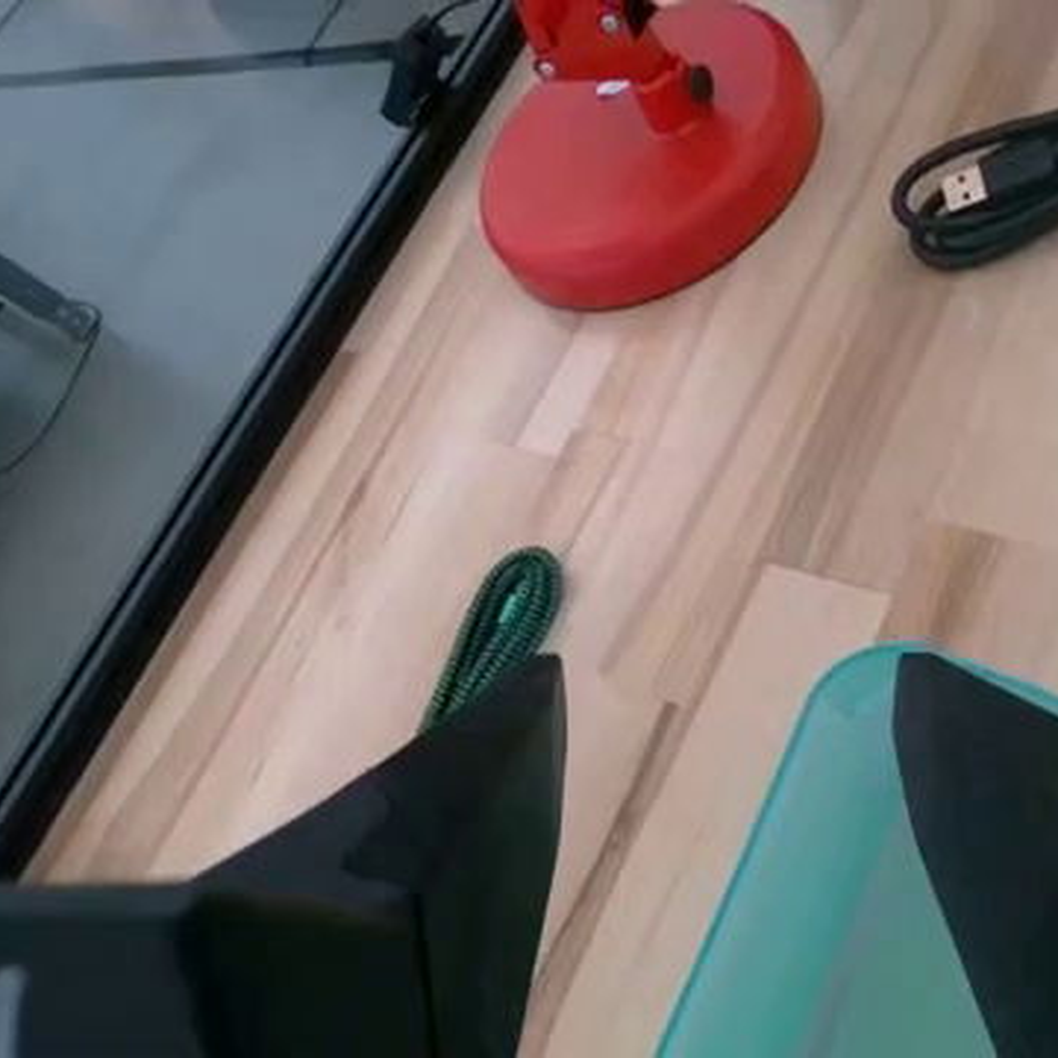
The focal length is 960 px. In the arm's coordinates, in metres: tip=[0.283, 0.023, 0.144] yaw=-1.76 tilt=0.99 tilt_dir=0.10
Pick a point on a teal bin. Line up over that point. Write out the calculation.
Teal bin: at (830, 971)
Spot straight below the gripper: (948, 942)
Error right in the image: about -0.030 m
Error up in the image: about -0.005 m
Image right, in the arm's axes = (cos(yaw), sin(yaw)) = (cos(-1.76), sin(-1.76)) = (-0.188, -0.982)
Image up, in the arm's axes = (-sin(yaw), cos(yaw)) = (0.982, -0.188)
Move = error right * image right + error up * image up = -0.030 * (-0.188, -0.982) + (-0.005) * (0.982, -0.188) = (0.001, 0.030) m
Target = tip + move = (0.283, 0.023) + (0.001, 0.030) = (0.284, 0.053) m
Length of the move = sqrt(0.001^2 + 0.030^2) = 0.030 m
Already lined up (within 0.02 m)? 0.030 >= 0.02, so no
